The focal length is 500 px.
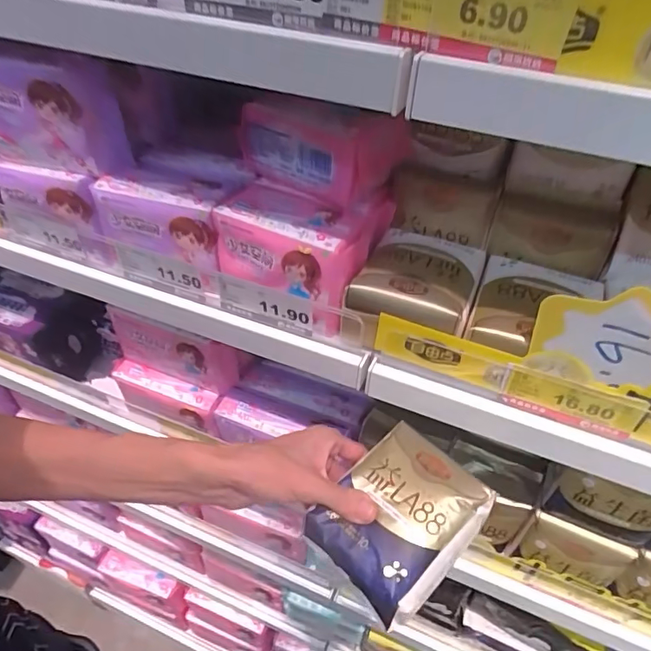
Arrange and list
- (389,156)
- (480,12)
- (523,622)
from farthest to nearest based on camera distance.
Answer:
(523,622) > (389,156) > (480,12)

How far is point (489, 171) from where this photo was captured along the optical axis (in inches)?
16.27

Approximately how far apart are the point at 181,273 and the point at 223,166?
11.0 cm

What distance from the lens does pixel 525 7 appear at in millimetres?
231

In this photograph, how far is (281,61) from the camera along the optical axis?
278 millimetres

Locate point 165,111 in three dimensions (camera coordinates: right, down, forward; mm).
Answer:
(-162, -216, 516)

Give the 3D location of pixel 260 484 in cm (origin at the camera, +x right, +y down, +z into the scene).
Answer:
(-4.7, 11.6, 35.6)

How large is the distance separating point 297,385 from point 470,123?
39.6cm

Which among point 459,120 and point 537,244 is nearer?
point 459,120

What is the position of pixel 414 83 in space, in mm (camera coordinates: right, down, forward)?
(44, -119, 251)

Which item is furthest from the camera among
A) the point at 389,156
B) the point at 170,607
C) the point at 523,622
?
the point at 170,607

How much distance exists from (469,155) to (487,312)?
0.456 feet

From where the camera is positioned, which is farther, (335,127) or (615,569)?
(615,569)

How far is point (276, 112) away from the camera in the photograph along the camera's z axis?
1.332 feet

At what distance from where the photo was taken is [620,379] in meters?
0.325

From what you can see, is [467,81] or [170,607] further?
[170,607]

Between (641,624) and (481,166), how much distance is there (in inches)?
18.40

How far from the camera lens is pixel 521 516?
1.545ft

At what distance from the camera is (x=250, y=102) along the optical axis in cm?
40.9

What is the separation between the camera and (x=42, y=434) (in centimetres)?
38.8

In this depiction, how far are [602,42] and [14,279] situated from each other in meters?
0.758

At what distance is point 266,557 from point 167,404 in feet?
1.072

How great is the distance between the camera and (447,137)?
16.15 inches
